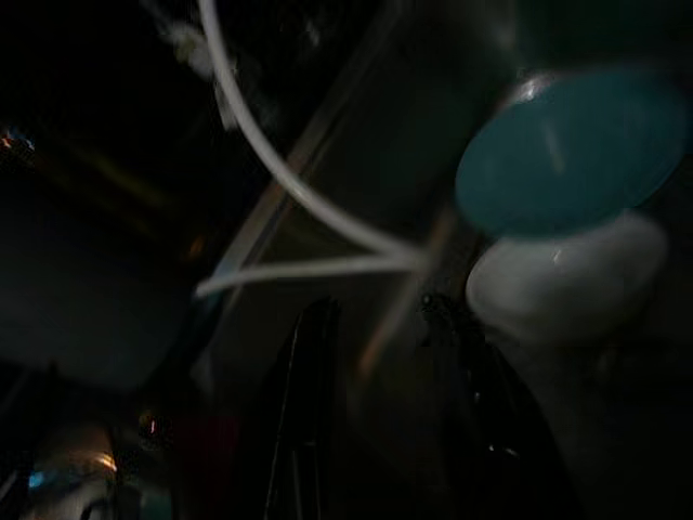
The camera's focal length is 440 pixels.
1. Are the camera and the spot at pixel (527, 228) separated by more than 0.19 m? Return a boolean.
True
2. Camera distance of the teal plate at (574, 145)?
It's roughly 45.3 cm from the lens.
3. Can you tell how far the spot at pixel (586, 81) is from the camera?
I'd estimate 47.5 cm.
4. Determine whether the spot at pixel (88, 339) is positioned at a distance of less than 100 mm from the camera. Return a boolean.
False
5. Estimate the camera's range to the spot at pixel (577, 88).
The depth is 47.8 cm.
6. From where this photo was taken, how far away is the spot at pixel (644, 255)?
Maybe 34.6 cm.
